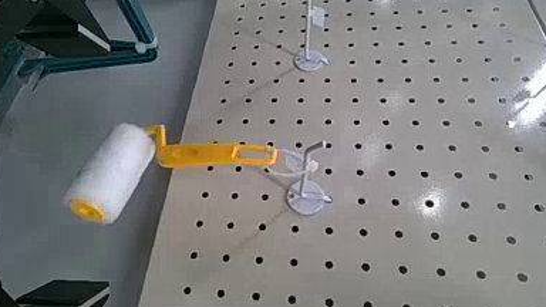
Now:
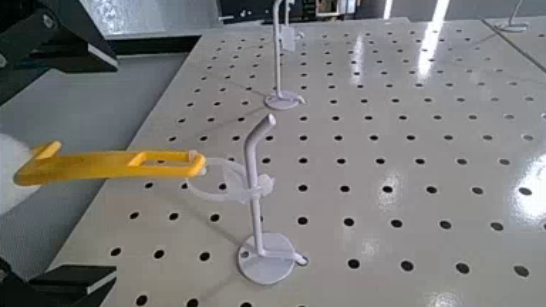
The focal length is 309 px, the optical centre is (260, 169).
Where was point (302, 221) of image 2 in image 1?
[328, 171]
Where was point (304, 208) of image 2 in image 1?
[330, 161]
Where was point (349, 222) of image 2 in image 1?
[360, 172]
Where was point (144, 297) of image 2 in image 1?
[231, 223]
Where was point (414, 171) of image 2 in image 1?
[410, 131]
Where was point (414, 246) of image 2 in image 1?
[401, 189]
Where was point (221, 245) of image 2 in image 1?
[274, 189]
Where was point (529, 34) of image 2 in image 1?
out of view
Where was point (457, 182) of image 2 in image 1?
[439, 142]
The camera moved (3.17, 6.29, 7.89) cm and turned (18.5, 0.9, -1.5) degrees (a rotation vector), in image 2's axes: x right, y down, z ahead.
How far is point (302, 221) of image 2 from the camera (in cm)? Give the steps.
Match in image 1: (328, 171)
Lens distortion: small
Corrected for the turn = (328, 171) rotated by (-18.5, -0.9, 1.5) degrees = (325, 276)
Disparity in y = 276 − 221 = 55 px
Pixels from centre = 276 − 169 = 107 px
Depth = (focal length × move down − pixels from centre × move ahead) / disparity = (309 × 6.29 − 107 × 7.89) / 55 = (1943.61 − 844.23) / 55 = 1099.38 / 55 = 20.0 cm
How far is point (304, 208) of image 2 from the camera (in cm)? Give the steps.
Match in image 1: (330, 161)
Lens distortion: small
Corrected for the turn = (330, 161) rotated by (-18.5, -0.9, 1.5) degrees = (327, 265)
Disparity in y = 265 − 208 = 57 px
Pixels from centre = 265 − 169 = 96 px
Depth = (focal length × move down − pixels from centre × move ahead) / disparity = (309 × 6.29 − 96 × 7.89) / 57 = (1943.61 − 757.44) / 57 = 1186.17 / 57 = 20.8 cm
